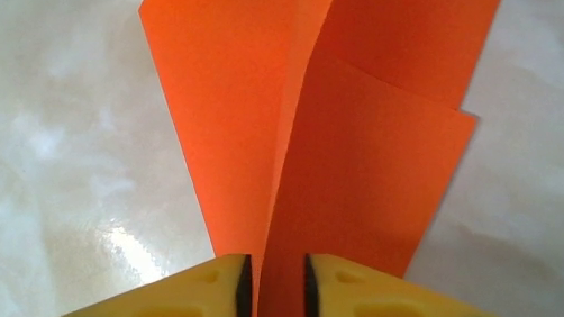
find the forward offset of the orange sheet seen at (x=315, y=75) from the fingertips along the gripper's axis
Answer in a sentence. The approach-axis offset between the TCP and the orange sheet seen at (x=315, y=75) is 0.035 m.
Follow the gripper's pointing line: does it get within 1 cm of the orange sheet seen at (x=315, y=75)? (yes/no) no
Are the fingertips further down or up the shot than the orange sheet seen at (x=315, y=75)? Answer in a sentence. In the shot, the fingertips appear further down.
